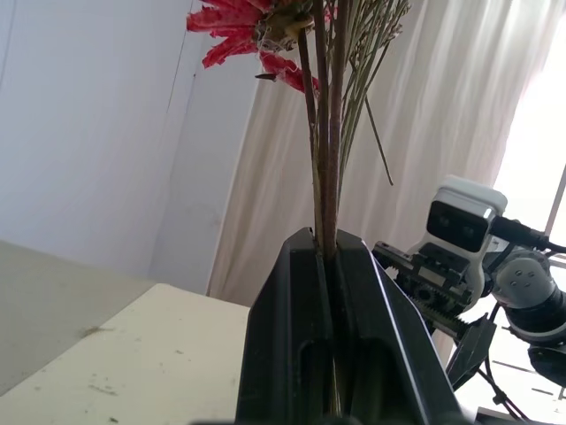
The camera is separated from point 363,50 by 9.0 centimeters.
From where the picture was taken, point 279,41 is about 10.0 centimeters away.
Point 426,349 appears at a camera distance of 6.2 centimeters.
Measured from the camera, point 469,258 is 24.5 centimeters away.
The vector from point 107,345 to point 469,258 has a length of 43.4 centimeters.
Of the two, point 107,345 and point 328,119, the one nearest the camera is point 328,119.
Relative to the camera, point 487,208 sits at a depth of 23.4 centimeters.
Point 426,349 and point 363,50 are 7.3 centimeters apart.
